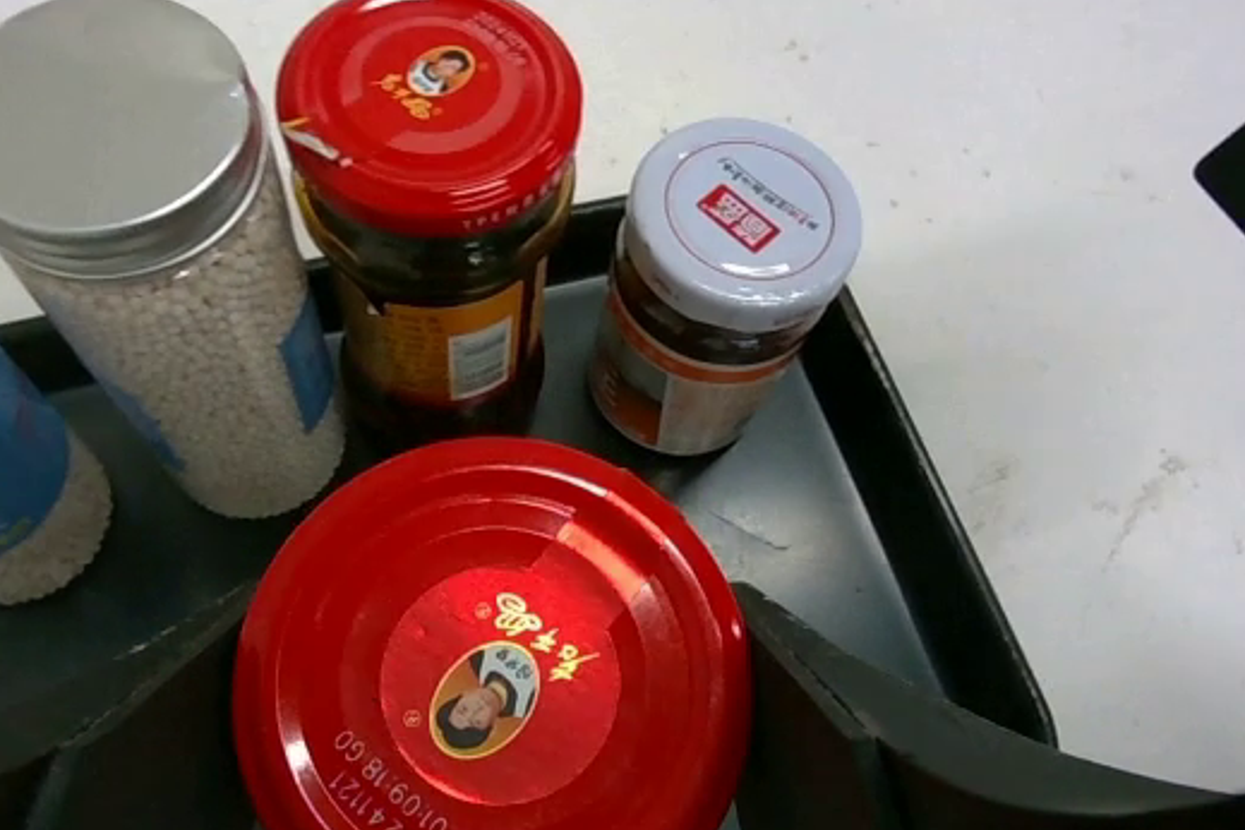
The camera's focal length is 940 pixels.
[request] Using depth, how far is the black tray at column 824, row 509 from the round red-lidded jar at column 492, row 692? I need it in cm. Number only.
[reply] 22.8
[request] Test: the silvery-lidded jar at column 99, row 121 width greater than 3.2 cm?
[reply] yes
